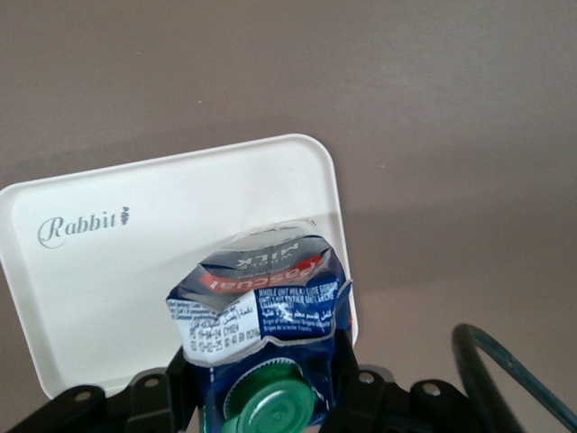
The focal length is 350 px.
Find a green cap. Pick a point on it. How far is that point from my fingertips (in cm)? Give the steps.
Where the fingertips would meet: pixel (267, 345), depth ≈ 16.4 cm
Green cap: pixel (271, 400), depth ≈ 12.0 cm
Ahead = object depth − fingertip depth = 12.0 − 16.4 = -4.4 cm
Right of the fingertips ≈ 0.4 cm
Down from the fingertips ≈ 0.3 cm
Straight-line distance = √(ahead² + right² + down²) = √((-4.4)² + 0.4² + 0.3²) = 4.4 cm
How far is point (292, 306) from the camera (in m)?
0.128
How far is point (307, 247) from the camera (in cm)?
17.5
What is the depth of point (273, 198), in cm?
31.7
